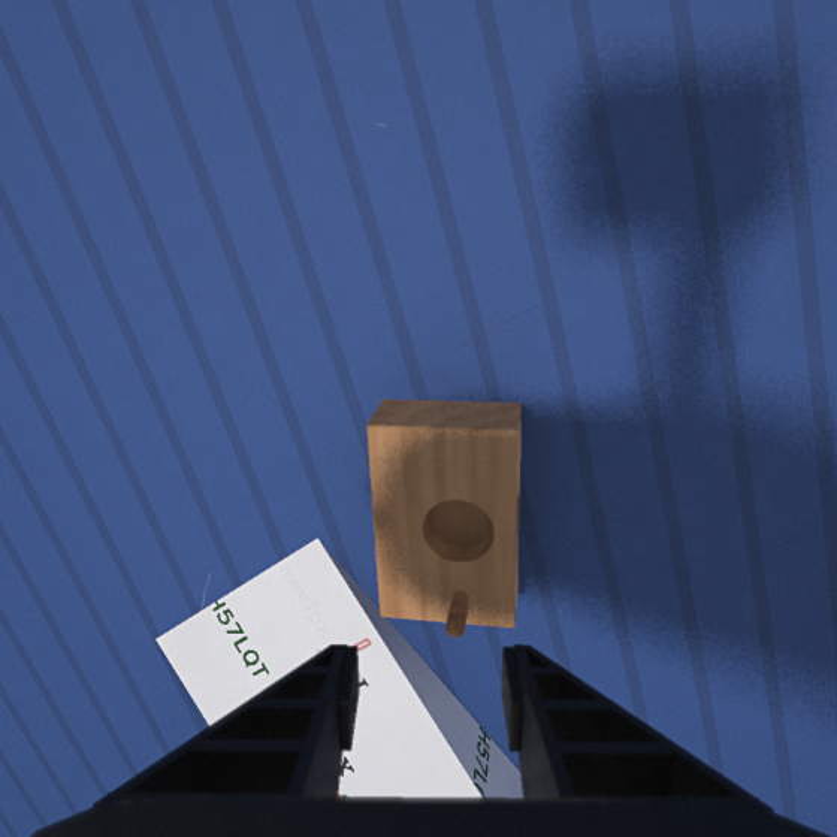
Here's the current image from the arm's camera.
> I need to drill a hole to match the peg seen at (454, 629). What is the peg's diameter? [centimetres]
~0.5 cm.
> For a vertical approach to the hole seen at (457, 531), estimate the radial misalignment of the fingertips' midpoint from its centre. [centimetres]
~1.2 cm.
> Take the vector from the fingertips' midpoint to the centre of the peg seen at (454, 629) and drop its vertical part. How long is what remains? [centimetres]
~3.4 cm.
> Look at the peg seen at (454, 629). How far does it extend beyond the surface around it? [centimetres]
~1.3 cm.
